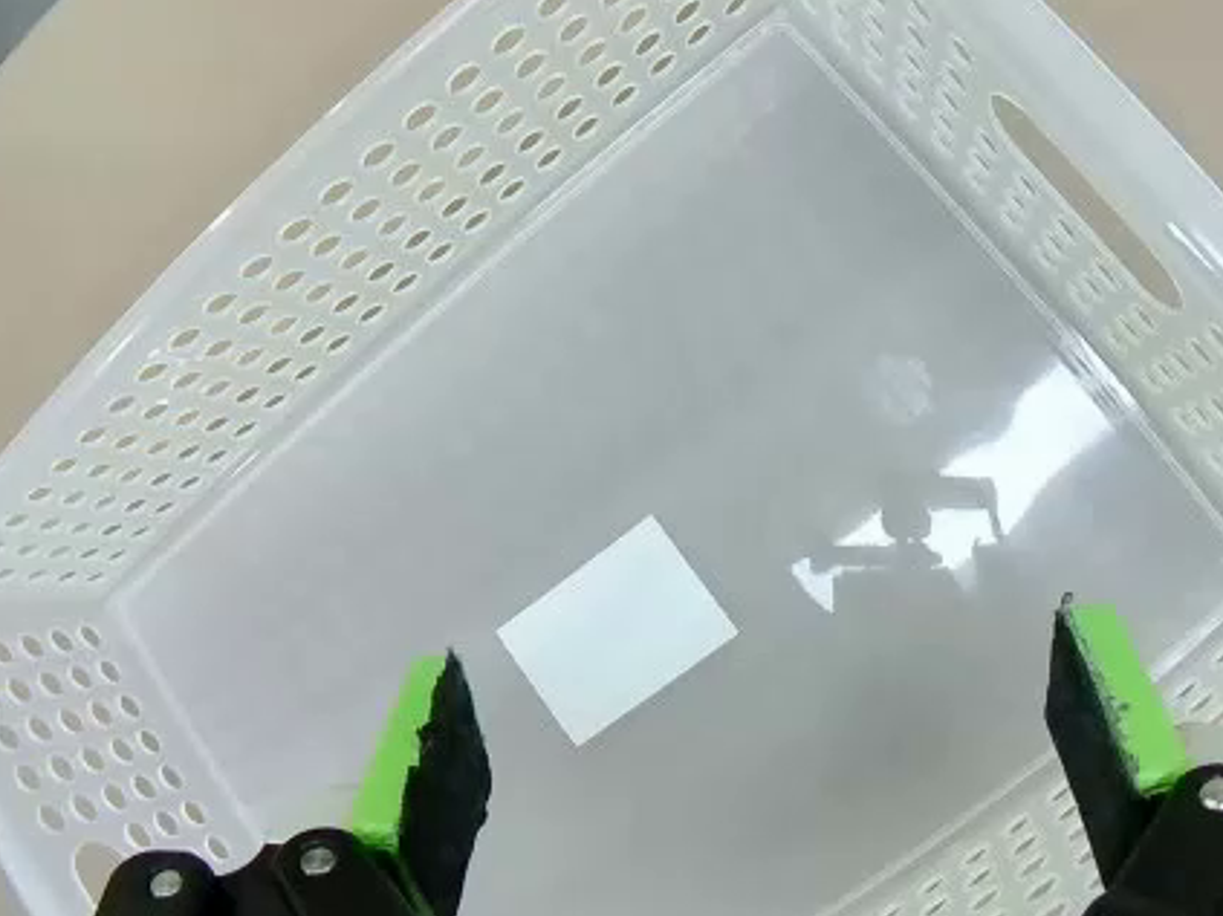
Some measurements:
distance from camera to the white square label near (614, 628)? I'd say 0.245 meters.
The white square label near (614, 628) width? That'd be about 0.035 meters.
